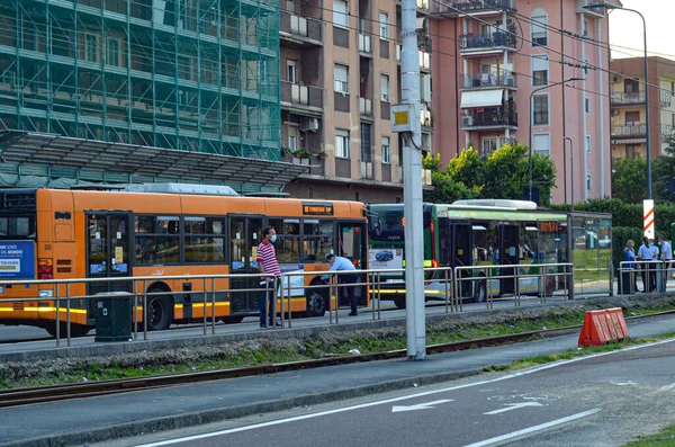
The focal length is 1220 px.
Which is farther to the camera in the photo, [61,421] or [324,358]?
[324,358]

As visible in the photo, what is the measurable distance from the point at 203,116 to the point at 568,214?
1522 centimetres

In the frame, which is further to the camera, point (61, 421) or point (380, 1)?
point (380, 1)

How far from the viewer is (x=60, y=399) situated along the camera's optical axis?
14.7 meters

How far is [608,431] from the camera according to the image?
1117cm

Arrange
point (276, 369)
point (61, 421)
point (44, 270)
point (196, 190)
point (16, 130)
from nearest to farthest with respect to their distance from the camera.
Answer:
point (61, 421) < point (276, 369) < point (44, 270) < point (196, 190) < point (16, 130)

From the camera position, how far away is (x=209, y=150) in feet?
151

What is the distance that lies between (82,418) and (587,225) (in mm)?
27793

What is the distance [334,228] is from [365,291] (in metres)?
6.50

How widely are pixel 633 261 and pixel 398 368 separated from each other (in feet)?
63.6

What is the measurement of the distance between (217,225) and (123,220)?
2.98 meters

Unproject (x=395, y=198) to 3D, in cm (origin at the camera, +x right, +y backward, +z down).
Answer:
(288, -6066, -123)

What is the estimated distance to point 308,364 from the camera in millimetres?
19453

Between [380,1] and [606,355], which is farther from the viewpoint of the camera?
[380,1]

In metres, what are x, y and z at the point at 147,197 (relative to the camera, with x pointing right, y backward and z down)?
(-3.95, -25.47, -0.54)

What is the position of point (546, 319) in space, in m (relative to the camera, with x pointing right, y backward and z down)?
(5.13, -30.05, 2.35)

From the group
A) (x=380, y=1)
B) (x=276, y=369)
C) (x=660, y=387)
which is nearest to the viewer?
(x=660, y=387)

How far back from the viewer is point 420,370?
17828 mm

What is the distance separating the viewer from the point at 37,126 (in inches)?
1502

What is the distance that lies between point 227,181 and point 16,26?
11922mm

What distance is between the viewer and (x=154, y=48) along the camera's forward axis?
4275cm

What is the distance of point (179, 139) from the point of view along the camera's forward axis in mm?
44062

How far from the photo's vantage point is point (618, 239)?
6550 cm
